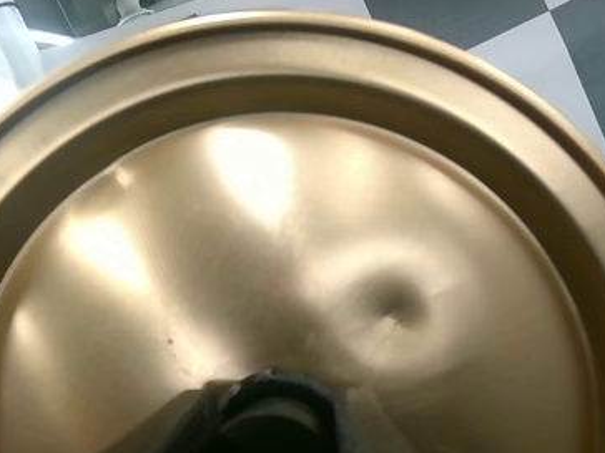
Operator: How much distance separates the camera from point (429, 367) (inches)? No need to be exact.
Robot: 6 in
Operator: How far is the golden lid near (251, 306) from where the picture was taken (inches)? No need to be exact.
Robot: 6 in
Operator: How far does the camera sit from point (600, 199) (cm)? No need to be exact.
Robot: 14 cm
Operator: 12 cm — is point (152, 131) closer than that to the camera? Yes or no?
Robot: No
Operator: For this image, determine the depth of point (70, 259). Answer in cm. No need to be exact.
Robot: 15 cm
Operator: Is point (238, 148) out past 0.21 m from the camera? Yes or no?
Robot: No
